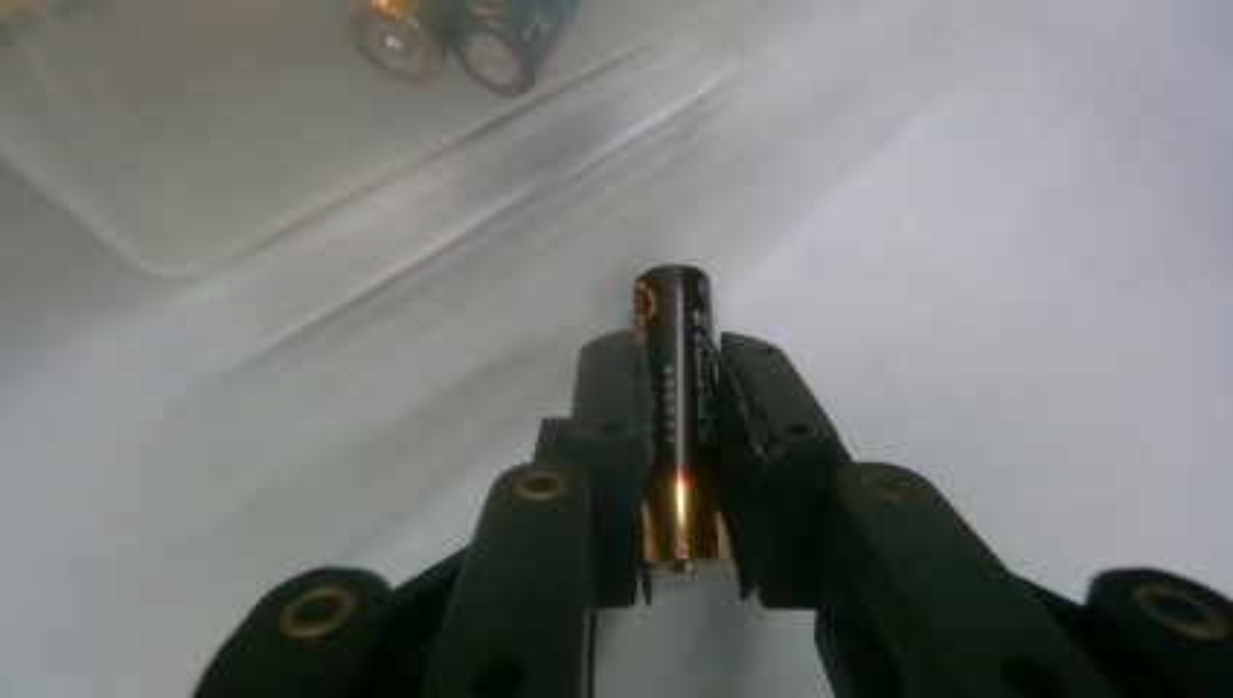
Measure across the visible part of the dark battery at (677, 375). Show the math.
Actual span ≈ 4.2 cm
Opposite edges: (672, 265), (686, 568)
Span in the image = √((686 - 672)² + (568 - 265)²) = 303 px
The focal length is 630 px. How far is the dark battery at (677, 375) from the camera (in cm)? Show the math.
Depth = focal length · actual span / span in the image = 630 · 4.2 / 303 = 8.7 cm
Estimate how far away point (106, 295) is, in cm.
10.4
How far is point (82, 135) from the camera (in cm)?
11.4
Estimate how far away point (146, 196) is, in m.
0.111
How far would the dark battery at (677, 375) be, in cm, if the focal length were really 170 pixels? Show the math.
Depth = focal length · actual span / span in the image = 170 · 4.2 / 303 = 2.4 cm
